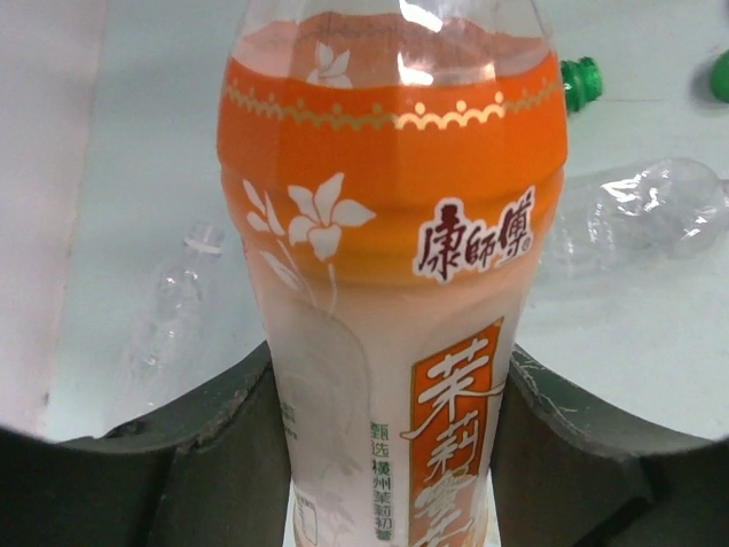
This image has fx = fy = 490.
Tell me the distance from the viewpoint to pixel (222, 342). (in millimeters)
roughly 457 millimeters
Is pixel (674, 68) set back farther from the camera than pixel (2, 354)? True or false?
false
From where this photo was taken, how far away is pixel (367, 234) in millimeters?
roughly 68 millimeters
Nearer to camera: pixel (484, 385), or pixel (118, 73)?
pixel (484, 385)
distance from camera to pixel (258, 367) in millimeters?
roughly 107 millimeters
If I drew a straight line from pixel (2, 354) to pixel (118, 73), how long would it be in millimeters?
roughly 346 millimeters
